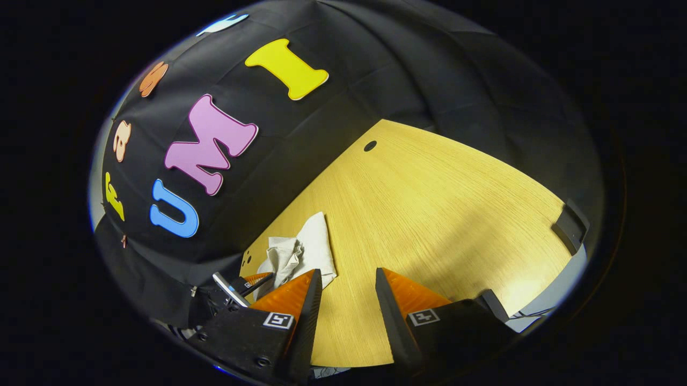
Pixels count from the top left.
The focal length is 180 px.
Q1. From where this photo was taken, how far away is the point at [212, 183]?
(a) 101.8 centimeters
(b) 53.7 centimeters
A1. (b)

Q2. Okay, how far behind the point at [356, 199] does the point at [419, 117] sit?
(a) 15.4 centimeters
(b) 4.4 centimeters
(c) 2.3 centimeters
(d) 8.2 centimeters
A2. (a)

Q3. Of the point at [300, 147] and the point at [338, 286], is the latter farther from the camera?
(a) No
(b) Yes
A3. (a)

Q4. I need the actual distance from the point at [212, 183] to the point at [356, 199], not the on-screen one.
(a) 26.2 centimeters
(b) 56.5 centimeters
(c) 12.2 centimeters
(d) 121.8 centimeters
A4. (b)

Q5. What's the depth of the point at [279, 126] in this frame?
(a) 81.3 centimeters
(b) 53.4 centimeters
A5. (b)

